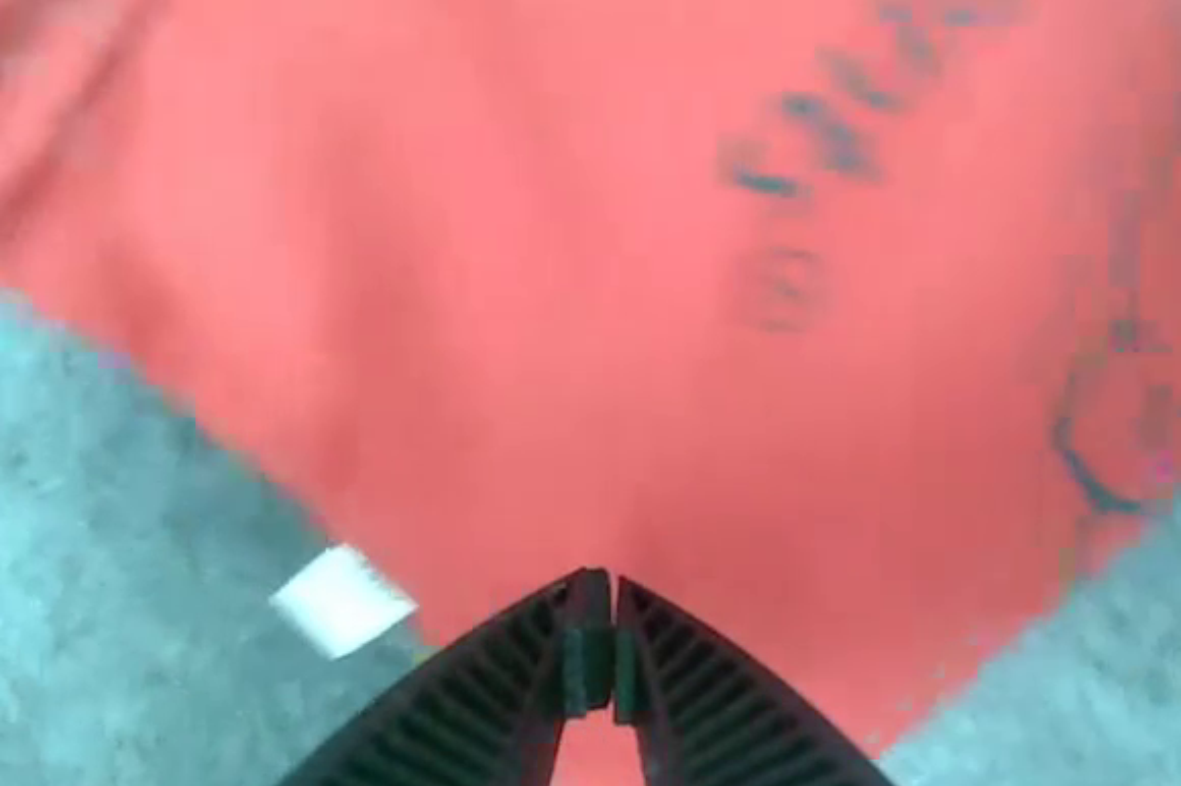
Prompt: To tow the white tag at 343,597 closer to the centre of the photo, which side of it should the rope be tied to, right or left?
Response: Right.

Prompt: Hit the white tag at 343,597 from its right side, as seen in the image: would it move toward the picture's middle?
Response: No.

